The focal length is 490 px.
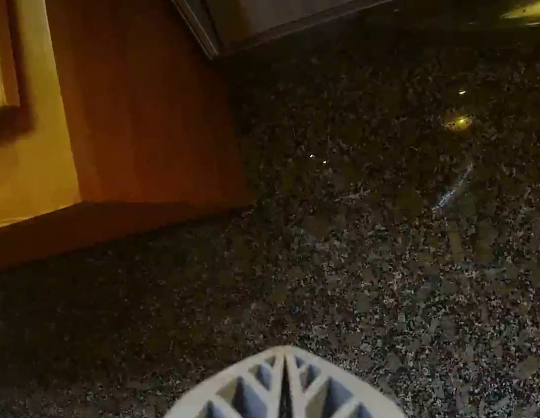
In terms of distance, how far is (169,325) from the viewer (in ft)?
1.814

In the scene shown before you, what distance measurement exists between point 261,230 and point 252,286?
0.062 meters

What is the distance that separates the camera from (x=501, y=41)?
44.3 centimetres

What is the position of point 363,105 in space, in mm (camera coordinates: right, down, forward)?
(94, -105, 485)

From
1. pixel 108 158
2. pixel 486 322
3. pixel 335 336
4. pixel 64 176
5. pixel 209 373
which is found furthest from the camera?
pixel 209 373

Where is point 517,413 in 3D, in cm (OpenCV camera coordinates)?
(24.3, 20.0, 44.2)

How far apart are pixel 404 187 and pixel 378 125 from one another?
0.223ft

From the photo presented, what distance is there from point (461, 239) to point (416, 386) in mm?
156

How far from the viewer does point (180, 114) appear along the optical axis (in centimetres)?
40.4

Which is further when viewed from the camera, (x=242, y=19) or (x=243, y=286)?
(x=243, y=286)

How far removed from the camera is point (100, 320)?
581 mm

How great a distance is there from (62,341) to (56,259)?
0.347 feet

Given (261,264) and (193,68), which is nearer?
(193,68)

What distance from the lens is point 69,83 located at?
0.268 meters

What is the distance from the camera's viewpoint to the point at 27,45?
0.865 feet

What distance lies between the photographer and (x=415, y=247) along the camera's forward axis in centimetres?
47.1

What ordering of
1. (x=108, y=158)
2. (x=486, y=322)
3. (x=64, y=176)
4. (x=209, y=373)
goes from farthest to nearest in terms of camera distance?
(x=209, y=373) > (x=486, y=322) > (x=108, y=158) > (x=64, y=176)

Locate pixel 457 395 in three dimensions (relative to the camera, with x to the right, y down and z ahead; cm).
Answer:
(18.7, 18.5, 45.9)

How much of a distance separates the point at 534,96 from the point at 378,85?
14.9 cm

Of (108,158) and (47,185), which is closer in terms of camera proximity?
(47,185)

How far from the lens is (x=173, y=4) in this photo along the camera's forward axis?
0.430 m

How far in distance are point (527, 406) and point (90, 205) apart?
0.437 meters

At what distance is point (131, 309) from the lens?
56.8cm
